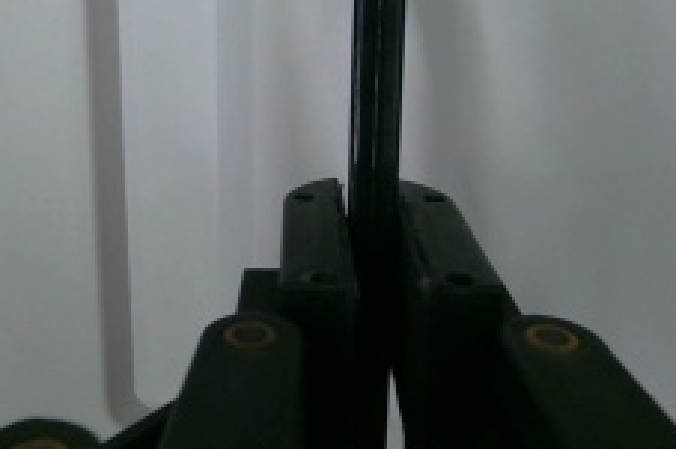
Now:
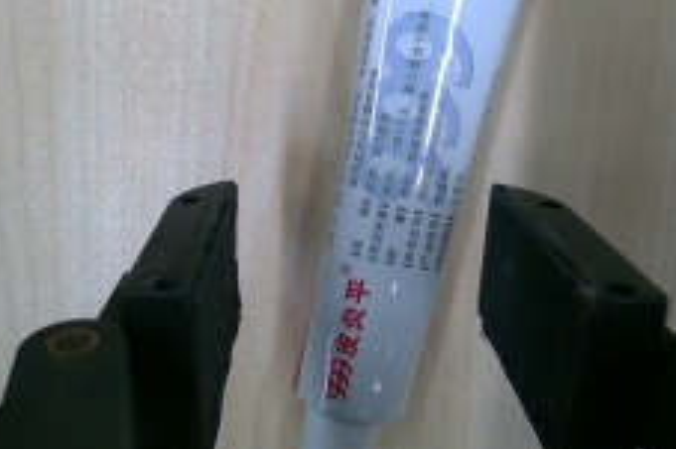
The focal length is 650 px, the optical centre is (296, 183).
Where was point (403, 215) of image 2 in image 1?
out of view
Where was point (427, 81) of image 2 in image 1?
out of view
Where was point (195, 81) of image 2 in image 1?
out of view
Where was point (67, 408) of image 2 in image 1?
on the gripper
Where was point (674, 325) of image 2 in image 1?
on the gripper
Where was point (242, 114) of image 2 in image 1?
out of view
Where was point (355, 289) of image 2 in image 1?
out of view
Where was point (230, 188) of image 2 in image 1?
on the gripper
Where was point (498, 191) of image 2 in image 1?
on the gripper
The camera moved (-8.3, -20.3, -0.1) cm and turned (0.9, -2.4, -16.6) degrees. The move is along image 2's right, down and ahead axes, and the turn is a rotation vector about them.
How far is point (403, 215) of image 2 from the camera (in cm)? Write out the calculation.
Match in image 1: out of view, so can't triangulate
Estimated depth ≈ 11.2 cm
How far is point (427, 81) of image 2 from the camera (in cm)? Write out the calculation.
Match in image 1: out of view, so can't triangulate
Estimated depth ≈ 10.8 cm
